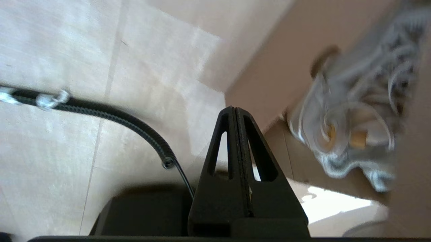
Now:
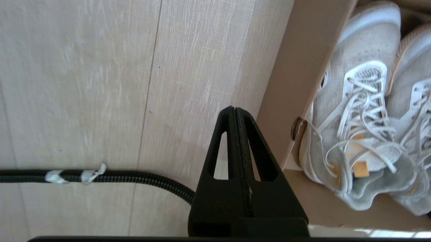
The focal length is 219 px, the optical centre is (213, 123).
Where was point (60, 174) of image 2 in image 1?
[10, 93]
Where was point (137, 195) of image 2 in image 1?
[103, 128]
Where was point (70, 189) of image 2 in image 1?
[26, 110]
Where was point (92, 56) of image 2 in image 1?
out of view
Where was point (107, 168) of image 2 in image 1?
[68, 96]
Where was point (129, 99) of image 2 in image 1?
[97, 21]
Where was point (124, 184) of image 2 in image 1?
[89, 115]
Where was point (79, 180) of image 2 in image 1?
[35, 104]
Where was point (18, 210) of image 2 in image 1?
out of view
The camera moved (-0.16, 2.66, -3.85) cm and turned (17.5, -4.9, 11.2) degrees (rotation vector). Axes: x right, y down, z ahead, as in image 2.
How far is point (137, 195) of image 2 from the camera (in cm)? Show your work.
In image 1: (103, 128)
Lens distortion: small
With the camera's turn undone = (103, 128) rotated by (-17.5, 4.9, -11.2) degrees = (129, 216)
Shift in y = 216 − 195 = 21 px
Pixels from centre = 216 − 123 = 93 px
Depth = (focal length × move down − pixels from centre × move ahead) / shift = (219 × 2.66 − 93 × (-3.85)) / 21 = (582.54 − (-358.05)) / 21 = 940.59 / 21 = 44.8 cm
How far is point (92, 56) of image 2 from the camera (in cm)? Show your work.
In image 1: out of view, so can't triangulate
Estimated depth ≈ 31.3 cm
